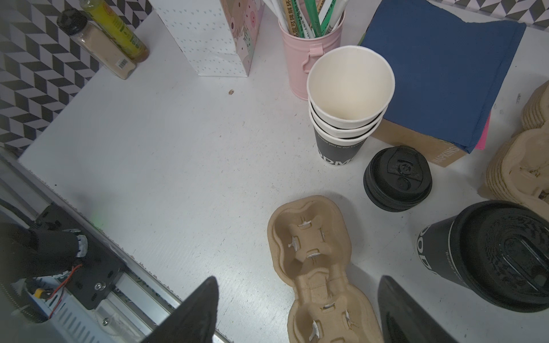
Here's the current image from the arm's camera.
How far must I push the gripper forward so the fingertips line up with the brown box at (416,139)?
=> 21.0 centimeters
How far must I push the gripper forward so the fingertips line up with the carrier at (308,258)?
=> 13.0 centimeters
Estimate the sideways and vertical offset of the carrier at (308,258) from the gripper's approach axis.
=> 2.9 centimeters right, 12.6 centimeters down
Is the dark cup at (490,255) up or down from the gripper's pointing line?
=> down
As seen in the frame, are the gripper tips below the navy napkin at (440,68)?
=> yes
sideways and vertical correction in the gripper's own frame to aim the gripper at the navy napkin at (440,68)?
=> 22.5 centimeters right, 9.6 centimeters up
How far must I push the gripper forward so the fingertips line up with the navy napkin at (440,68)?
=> 26.4 centimeters
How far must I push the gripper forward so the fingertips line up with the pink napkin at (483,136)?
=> 20.3 centimeters
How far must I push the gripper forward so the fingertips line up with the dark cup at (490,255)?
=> 5.7 centimeters
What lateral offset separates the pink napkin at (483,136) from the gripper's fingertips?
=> 27.1 centimeters right
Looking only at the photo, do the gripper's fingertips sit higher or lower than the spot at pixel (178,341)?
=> higher
